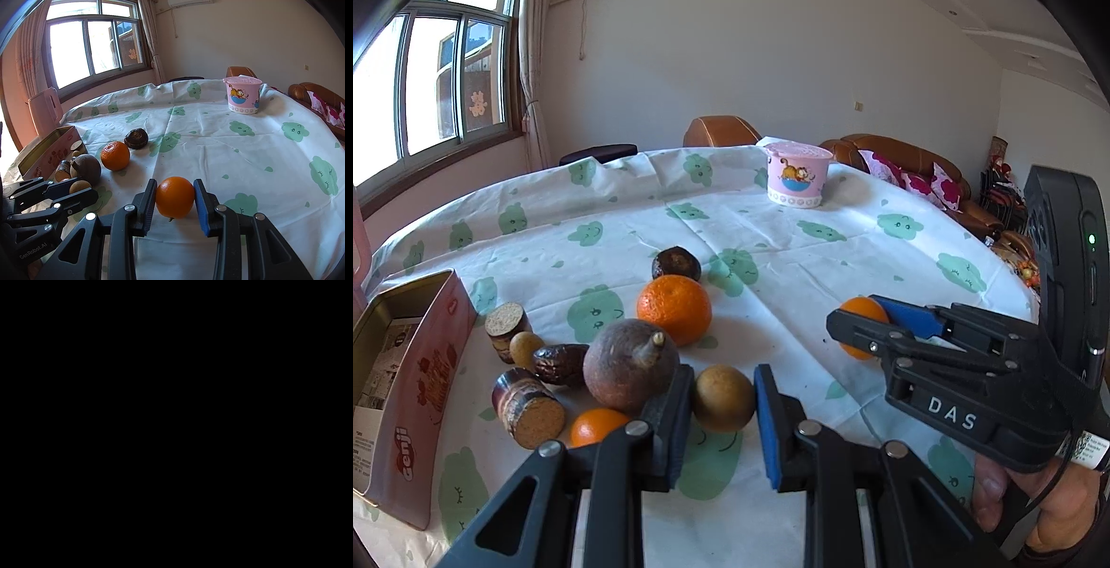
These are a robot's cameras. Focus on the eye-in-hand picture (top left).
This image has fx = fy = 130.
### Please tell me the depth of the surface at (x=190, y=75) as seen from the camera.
about 221.7 centimeters

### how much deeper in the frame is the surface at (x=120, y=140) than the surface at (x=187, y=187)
about 14.9 centimeters

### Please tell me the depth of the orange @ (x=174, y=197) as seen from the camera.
about 10.2 centimeters

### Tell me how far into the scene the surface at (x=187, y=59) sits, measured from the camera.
about 203.7 centimeters

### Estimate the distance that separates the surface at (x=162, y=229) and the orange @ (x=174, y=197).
about 4.0 centimeters

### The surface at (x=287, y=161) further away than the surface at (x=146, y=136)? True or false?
false

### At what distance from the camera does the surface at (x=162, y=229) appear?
about 10.8 centimeters

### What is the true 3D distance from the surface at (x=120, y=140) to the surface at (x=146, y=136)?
about 7.0 centimeters

